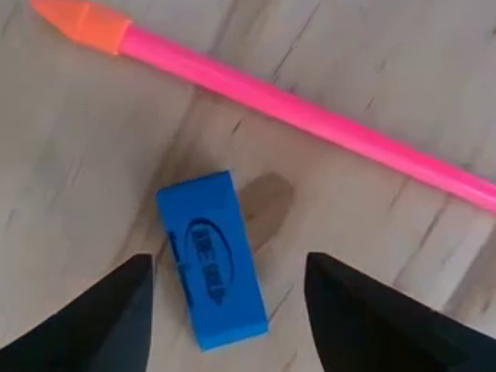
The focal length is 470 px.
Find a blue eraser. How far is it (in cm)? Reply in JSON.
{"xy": [199, 205], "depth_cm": 11.6}
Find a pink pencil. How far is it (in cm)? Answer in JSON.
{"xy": [93, 25], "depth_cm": 11.6}
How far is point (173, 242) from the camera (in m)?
0.12
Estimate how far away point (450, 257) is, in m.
0.14
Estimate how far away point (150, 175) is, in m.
0.13
